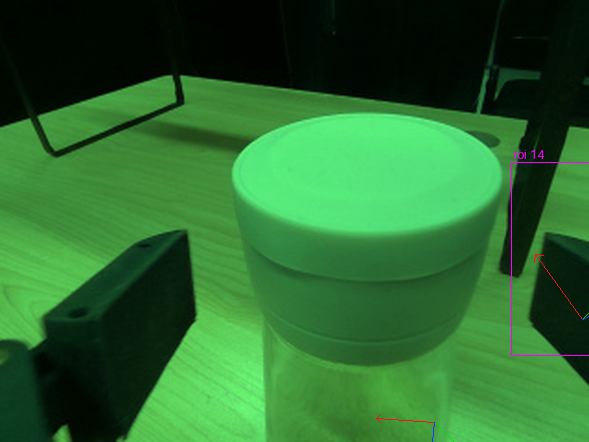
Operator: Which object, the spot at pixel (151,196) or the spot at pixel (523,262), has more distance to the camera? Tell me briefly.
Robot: That would be the spot at pixel (151,196).
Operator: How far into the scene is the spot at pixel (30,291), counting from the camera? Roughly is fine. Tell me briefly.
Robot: 0.3 metres.
